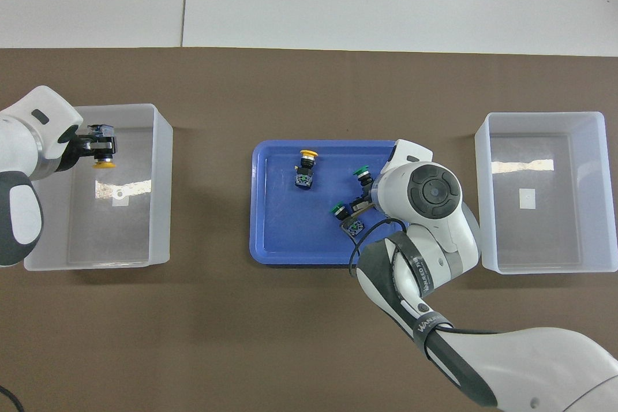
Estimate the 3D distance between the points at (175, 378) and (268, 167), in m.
0.484
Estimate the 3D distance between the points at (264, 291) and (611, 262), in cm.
70.9
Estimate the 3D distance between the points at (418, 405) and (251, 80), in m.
0.805
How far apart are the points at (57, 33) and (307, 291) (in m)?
0.846
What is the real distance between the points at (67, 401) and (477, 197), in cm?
96.4
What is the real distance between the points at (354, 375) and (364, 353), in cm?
5.0
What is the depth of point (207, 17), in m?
0.938
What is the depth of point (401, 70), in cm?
92.7
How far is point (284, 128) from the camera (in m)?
0.900
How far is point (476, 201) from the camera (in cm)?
88.4
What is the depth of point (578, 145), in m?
0.887
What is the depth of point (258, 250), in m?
0.845
